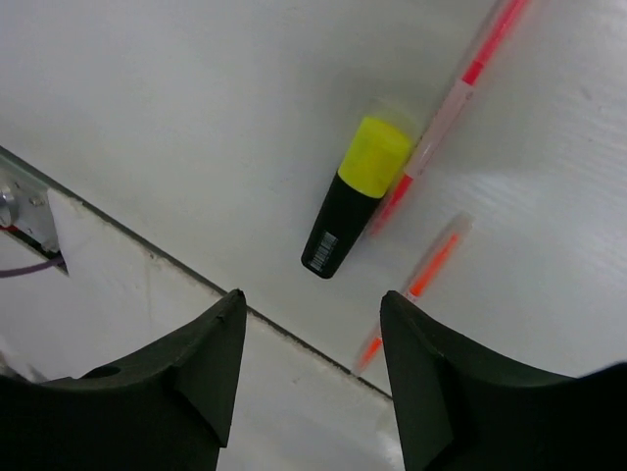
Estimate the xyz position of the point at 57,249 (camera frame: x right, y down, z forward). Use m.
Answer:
(-0.285, 0.010, 0.413)

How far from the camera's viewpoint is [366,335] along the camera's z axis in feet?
0.876

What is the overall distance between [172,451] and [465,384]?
0.177 feet

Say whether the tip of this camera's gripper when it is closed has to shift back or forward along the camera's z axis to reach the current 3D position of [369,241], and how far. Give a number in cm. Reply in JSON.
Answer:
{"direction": "forward", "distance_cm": 7.7}

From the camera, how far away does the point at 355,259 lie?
238 mm

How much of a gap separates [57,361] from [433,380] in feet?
2.406

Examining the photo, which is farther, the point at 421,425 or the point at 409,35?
the point at 409,35

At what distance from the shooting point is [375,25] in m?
0.166

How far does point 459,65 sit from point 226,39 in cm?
12.0

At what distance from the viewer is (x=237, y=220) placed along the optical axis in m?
0.267

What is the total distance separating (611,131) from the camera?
14.7cm

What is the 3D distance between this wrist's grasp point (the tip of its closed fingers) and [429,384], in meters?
0.070

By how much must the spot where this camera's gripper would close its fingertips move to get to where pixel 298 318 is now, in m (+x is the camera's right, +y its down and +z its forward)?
(-0.014, 0.037, 0.144)

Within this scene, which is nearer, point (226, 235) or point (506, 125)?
point (506, 125)

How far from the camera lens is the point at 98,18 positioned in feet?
0.764

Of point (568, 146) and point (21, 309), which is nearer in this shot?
point (568, 146)

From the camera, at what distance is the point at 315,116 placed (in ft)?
0.658

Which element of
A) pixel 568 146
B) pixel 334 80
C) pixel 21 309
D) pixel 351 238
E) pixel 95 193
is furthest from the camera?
pixel 21 309

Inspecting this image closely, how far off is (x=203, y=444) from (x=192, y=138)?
0.204 metres

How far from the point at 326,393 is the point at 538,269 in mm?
201

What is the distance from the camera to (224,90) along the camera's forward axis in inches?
8.60

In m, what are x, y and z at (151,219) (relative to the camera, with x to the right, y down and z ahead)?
(-0.138, -0.017, 0.314)

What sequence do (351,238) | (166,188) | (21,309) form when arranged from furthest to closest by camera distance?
(21,309) → (166,188) → (351,238)

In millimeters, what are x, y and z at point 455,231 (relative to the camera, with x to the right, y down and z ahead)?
(69, -5, 197)

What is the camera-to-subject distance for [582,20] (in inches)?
5.31

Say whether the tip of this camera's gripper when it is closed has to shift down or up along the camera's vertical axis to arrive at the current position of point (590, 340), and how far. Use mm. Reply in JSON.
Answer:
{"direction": "down", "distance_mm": 29}
